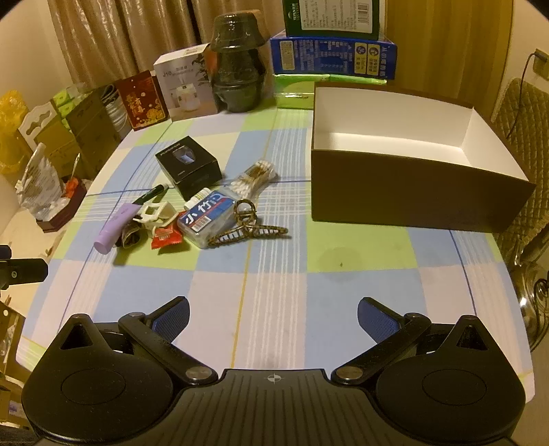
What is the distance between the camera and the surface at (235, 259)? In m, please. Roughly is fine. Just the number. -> 0.33
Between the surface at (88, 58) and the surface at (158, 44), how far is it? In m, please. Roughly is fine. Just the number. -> 0.59
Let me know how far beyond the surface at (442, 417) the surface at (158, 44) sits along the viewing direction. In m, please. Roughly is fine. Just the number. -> 1.09
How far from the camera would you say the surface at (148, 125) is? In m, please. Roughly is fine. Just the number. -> 0.61
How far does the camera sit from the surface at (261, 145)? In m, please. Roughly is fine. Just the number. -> 0.49
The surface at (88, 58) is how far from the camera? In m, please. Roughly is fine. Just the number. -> 1.10
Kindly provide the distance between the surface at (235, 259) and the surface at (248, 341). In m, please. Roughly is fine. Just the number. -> 0.11
